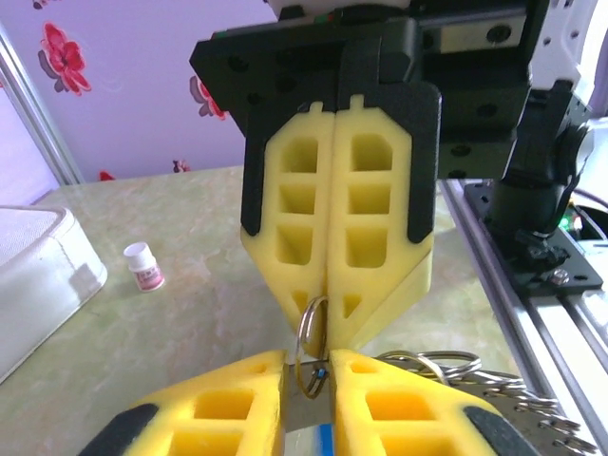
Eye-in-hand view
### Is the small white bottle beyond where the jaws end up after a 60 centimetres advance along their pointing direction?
nope

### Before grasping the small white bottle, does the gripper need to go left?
yep

